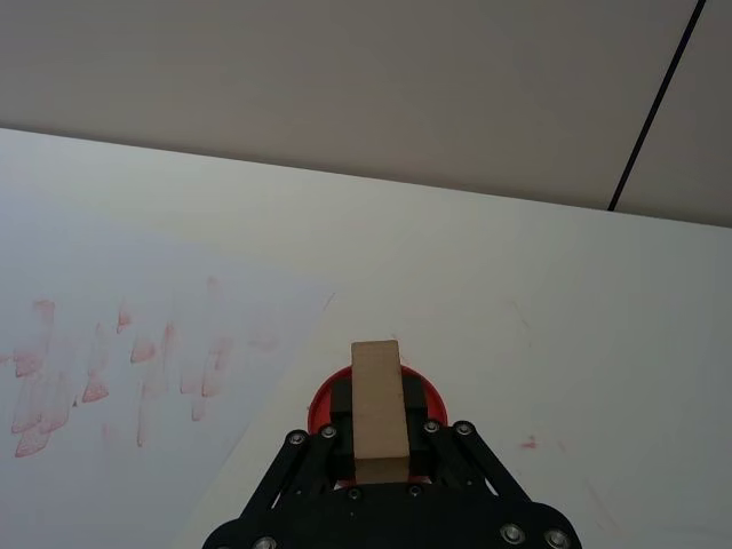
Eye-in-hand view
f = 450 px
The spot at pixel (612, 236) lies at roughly 12.3 inches from the camera.
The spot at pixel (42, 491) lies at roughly 8.2 inches from the camera.
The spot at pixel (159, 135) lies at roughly 16.4 inches from the camera.
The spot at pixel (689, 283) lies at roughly 11.2 inches from the camera.
